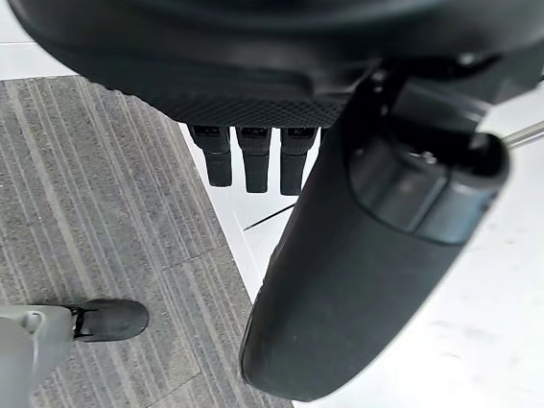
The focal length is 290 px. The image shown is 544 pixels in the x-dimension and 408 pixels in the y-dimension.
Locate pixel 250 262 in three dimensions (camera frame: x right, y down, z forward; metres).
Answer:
(-0.044, 0.124, 0.605)

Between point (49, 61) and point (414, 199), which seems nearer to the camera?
point (414, 199)

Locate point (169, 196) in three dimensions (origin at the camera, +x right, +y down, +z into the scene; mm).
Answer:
(-224, -17, 629)

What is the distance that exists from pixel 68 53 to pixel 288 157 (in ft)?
0.34

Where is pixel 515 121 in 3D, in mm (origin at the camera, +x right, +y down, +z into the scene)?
(168, -57, 195)

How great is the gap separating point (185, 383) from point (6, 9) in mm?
681

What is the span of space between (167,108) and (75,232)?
57.1 cm

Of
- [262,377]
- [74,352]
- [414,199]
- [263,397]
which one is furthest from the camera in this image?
[263,397]

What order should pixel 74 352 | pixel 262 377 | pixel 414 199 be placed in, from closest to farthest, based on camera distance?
pixel 414 199
pixel 262 377
pixel 74 352

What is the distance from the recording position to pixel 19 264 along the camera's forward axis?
485mm

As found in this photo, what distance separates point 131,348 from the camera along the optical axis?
1.732 feet

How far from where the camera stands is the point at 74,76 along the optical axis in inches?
23.53

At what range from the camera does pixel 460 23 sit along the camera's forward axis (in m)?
0.04

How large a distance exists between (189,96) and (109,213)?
0.59 metres

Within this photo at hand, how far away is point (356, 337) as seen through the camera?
0.06 meters

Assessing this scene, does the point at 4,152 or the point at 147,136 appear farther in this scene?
the point at 147,136

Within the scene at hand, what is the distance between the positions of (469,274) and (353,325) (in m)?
0.25

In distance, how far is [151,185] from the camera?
0.62 meters

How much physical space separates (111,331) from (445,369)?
0.51m

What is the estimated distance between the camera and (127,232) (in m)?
0.57

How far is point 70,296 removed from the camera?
19.94 inches

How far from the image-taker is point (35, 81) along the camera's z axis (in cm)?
56.0

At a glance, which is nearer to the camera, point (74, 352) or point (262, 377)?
point (262, 377)
